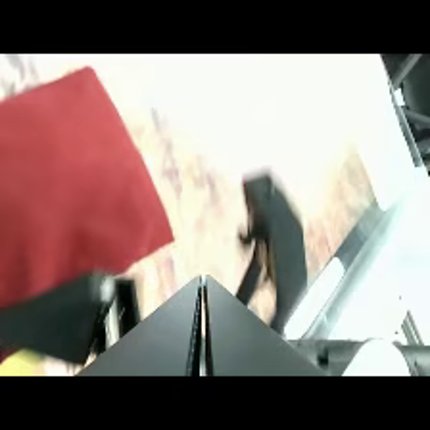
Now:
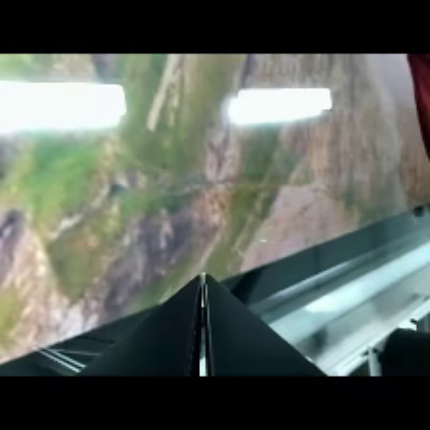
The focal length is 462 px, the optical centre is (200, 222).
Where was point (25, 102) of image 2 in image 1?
out of view
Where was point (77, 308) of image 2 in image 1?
out of view
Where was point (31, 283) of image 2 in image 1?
out of view
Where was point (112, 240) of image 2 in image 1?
out of view
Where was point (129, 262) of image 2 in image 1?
out of view
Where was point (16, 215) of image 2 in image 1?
out of view
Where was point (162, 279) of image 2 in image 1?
out of view
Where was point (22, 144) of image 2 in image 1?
out of view
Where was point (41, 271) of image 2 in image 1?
out of view
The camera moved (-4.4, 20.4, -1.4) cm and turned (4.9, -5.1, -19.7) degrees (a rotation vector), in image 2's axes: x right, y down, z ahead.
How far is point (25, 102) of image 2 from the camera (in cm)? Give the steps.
Match in image 1: out of view, so can't triangulate
Depth by eye ≈ 36.2 cm
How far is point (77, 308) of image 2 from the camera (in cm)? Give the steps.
Match in image 1: out of view, so can't triangulate
Depth by eye ≈ 39.4 cm
